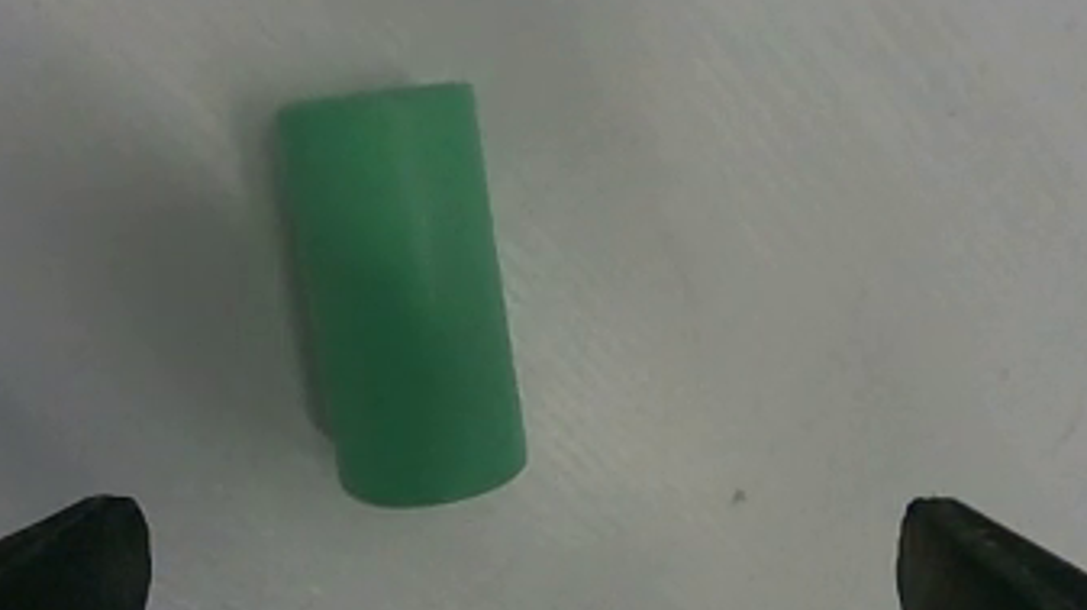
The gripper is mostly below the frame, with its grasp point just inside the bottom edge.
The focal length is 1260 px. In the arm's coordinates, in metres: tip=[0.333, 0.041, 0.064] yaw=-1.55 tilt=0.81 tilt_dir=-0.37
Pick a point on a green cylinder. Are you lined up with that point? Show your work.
Green cylinder: pixel (382, 172)
Spot straight below the gripper: (418, 516)
Offset right in the picture ≈ -0.005 m
Offset up in the picture ≈ 0.049 m
Picture right, in the arm's axes = (cos(yaw), sin(yaw)) = (cos(-1.55), sin(-1.55)) = (0.021, -1.000)
Picture up, in the arm's axes = (-sin(yaw), cos(yaw)) = (1.000, 0.021)
Move = offset right · picture right + offset up · picture up = -0.005 · (0.021, -1.000) + 0.049 · (1.000, 0.021) = (0.049, 0.006) m
New position = tip + move = (0.333, 0.041) + (0.049, 0.006) = (0.382, 0.047) m
Distance to move = √(0.049² + 0.006²) = 0.049 m
Lined up (within 0.02 m)? 0.049 ≥ 0.02, so no
